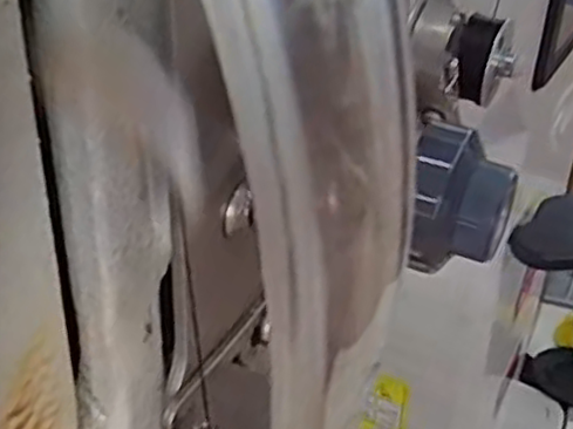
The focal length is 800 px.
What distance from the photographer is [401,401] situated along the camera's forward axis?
0.44 m

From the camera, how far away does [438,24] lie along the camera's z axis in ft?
0.60

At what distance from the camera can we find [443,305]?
0.40 meters

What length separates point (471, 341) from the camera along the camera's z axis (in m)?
0.41

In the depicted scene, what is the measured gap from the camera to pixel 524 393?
576 millimetres

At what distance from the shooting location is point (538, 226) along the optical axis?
0.38 m

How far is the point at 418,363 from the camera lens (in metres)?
0.43

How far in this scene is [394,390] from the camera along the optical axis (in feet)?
1.47

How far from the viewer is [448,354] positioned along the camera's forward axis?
42.0cm
